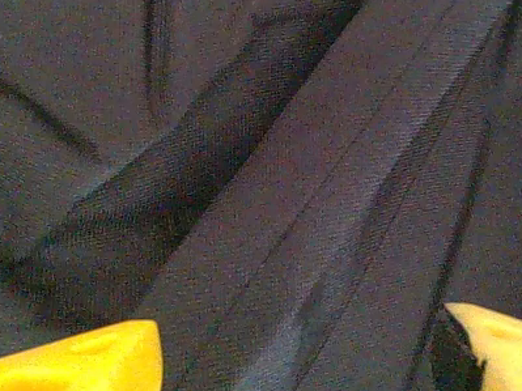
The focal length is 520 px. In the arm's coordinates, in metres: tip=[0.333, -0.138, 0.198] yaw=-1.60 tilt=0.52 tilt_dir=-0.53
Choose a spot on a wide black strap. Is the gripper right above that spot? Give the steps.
Wide black strap: at (323, 207)
Going straight down, the gripper lands at: (252, 272)
Gap right in the image: about 0.022 m
Gap up in the image: about 0.017 m
Image right, in the arm's axes = (cos(yaw), sin(yaw)) = (cos(-1.60), sin(-1.60)) = (-0.029, -1.000)
Image up, in the arm's axes = (-sin(yaw), cos(yaw)) = (1.000, -0.029)
Move = gap right * image right + gap up * image up = 0.022 * (-0.029, -1.000) + 0.017 * (1.000, -0.029) = (0.016, -0.022) m
New position = tip + move = (0.333, -0.138) + (0.016, -0.022) = (0.349, -0.160) m
Length of the move = sqrt(0.016^2 + (-0.022)^2) = 0.027 m
Lined up (within 0.02 m)? 0.027 >= 0.02, so no
